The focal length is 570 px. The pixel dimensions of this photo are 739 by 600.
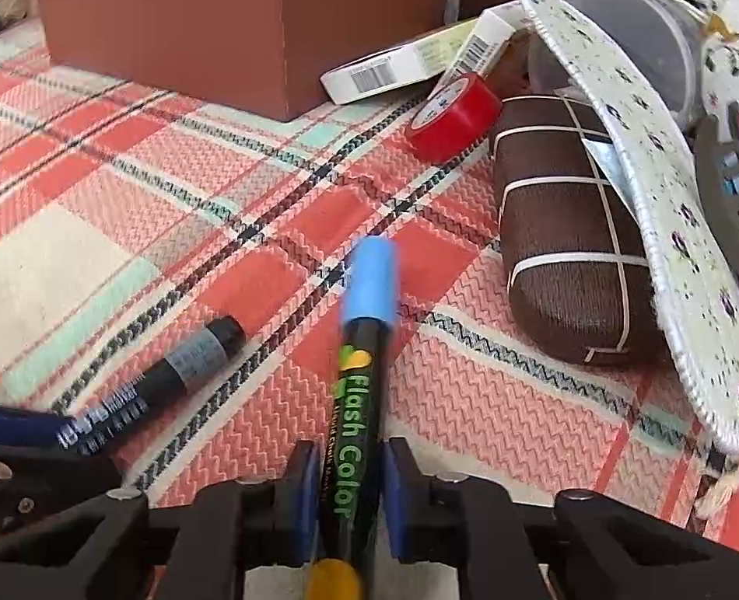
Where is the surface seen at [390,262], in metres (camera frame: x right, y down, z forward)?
(0.007, -0.013, 0.200)

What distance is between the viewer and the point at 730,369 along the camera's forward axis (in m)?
0.137

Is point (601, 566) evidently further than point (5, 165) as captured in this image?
No

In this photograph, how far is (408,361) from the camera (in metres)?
0.189

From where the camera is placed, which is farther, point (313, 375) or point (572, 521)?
point (313, 375)

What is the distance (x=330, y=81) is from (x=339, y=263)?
0.455ft

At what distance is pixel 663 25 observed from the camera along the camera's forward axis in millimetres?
222

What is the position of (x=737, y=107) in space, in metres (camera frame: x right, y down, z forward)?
(0.155, -0.082, 0.200)

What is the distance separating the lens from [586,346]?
17.3cm

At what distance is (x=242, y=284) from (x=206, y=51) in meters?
0.171

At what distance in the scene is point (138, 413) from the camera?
0.553 ft

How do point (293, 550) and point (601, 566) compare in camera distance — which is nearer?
point (601, 566)

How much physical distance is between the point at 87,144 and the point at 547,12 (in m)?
0.257

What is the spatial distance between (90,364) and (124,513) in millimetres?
127

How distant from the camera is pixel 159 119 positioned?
1.051 ft

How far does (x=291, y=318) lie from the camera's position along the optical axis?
0.208 metres

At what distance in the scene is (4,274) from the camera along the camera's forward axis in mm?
230

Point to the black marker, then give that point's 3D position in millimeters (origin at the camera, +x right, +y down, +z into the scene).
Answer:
(183, 368), at (-59, 22, 179)
